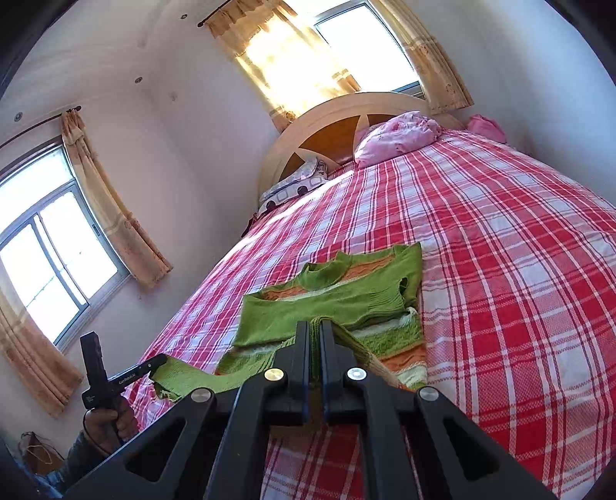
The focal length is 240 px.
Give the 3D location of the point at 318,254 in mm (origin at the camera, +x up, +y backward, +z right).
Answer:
(28, -657, 23)

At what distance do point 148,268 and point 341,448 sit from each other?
5.949 feet

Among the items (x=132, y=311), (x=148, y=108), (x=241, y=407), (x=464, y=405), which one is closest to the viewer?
(x=241, y=407)

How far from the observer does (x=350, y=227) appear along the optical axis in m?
0.71

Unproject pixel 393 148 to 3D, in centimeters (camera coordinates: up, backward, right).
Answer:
(67.6, -119.9, 48.3)

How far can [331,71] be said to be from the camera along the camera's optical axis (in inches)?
53.24

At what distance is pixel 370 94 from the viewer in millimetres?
1364

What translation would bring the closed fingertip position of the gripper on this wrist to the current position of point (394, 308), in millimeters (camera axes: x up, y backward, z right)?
(-27, -192, 120)

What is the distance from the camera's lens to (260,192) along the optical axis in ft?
6.91

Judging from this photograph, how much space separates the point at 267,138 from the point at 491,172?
6.012ft

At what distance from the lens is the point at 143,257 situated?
145.7cm

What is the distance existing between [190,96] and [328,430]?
107.38 inches

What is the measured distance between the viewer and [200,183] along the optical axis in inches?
90.57

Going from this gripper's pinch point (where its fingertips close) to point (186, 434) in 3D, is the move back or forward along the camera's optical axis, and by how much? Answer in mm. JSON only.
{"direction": "back", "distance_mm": 81}

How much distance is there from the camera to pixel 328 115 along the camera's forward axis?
1.55m

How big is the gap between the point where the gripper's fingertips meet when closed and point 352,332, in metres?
0.24

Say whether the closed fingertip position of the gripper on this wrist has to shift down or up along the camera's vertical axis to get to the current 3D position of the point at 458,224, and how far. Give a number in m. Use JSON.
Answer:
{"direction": "up", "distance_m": 0.122}

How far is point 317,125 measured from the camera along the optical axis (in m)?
1.62

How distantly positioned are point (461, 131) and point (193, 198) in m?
2.45

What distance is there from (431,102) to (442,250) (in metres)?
1.53

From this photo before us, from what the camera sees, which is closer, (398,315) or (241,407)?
(241,407)

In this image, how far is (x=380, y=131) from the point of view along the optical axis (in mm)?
1300

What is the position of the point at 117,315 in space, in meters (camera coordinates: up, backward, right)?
(-0.374, -1.284, -1.421)

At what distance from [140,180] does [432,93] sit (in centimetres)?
251.9

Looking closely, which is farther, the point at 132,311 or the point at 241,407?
the point at 132,311

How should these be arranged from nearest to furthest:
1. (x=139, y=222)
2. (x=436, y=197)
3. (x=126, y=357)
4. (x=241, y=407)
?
(x=241, y=407) → (x=436, y=197) → (x=126, y=357) → (x=139, y=222)

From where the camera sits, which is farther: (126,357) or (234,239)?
(234,239)
